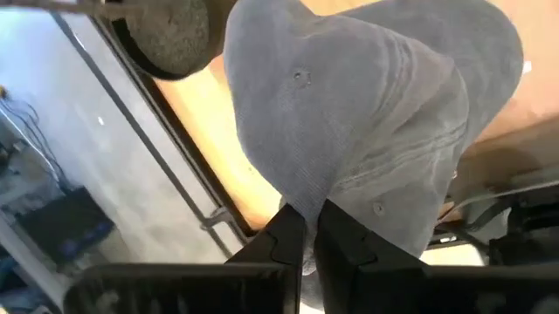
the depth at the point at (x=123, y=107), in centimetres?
178.2 cm

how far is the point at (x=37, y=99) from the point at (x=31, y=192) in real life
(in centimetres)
84.9 cm

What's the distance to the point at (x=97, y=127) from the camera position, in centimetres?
196.3 cm

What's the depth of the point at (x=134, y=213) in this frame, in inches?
86.8 in

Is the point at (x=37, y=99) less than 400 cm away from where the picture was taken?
yep

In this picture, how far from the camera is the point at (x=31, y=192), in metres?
2.411 m

